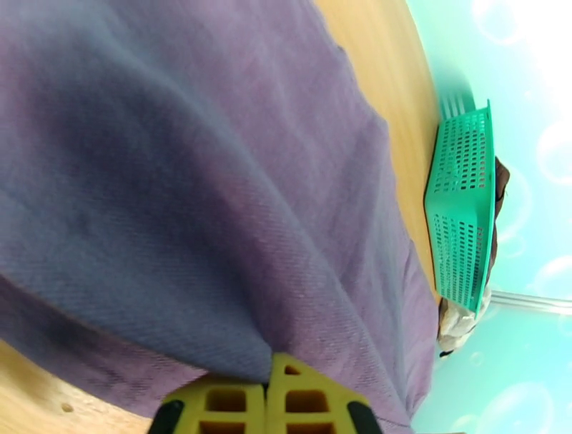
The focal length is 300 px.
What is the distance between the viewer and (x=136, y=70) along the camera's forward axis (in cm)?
8.7

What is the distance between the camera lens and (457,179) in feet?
1.068

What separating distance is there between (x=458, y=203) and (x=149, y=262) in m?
0.352

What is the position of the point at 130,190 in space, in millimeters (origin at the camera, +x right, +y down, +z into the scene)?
(-46, -10, 93)

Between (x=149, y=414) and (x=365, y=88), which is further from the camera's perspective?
(x=365, y=88)

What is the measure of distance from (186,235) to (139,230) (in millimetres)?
18

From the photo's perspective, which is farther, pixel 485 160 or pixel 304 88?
pixel 485 160

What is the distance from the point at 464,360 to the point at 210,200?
3.070ft

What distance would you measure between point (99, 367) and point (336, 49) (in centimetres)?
22.8

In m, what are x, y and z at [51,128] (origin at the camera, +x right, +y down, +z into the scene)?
(-0.071, -0.030, 0.074)

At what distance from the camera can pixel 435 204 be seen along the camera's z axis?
34.4 cm

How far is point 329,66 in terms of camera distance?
178 mm

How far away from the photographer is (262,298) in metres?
0.114

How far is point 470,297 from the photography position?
439mm

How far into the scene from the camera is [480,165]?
1.005 ft

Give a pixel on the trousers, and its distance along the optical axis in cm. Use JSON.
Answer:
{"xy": [214, 179], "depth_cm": 10.7}

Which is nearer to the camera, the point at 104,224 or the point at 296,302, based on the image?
the point at 104,224

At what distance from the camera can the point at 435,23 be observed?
364 mm
